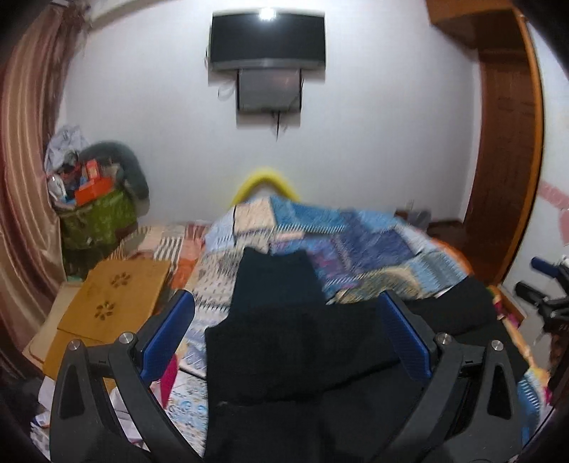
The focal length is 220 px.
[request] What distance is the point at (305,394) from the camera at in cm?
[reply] Looks like 24.0 cm.
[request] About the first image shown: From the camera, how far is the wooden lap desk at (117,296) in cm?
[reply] About 47.6 cm.
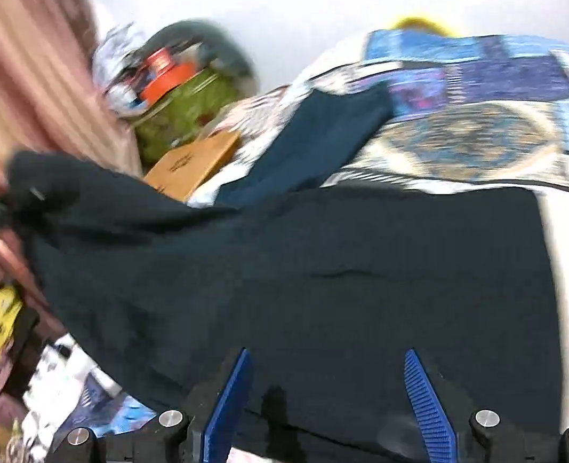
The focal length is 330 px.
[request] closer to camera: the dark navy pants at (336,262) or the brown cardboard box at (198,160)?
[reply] That's the dark navy pants.
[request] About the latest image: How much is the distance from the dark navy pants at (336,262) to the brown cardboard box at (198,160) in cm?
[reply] Close to 70.9 cm.
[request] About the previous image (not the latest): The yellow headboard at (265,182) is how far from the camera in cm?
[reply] Roughly 145.2 cm from the viewpoint.
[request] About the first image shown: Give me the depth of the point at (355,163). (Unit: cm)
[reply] It's roughly 150.1 cm from the lens.
